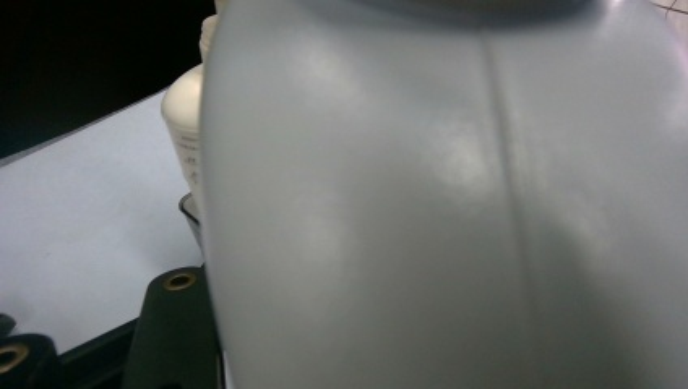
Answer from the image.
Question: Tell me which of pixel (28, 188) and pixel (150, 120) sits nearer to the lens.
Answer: Pixel (28, 188).

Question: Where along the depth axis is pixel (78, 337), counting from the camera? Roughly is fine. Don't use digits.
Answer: Two hundred eighty-four millimetres.

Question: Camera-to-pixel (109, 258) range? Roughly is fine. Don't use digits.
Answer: Three hundred thirty-two millimetres.

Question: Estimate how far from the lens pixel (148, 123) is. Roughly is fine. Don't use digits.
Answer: Four hundred sixty-six millimetres.

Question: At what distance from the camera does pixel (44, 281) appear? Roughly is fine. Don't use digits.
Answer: Three hundred thirteen millimetres.

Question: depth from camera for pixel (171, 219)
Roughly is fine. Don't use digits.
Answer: Three hundred sixty-seven millimetres.

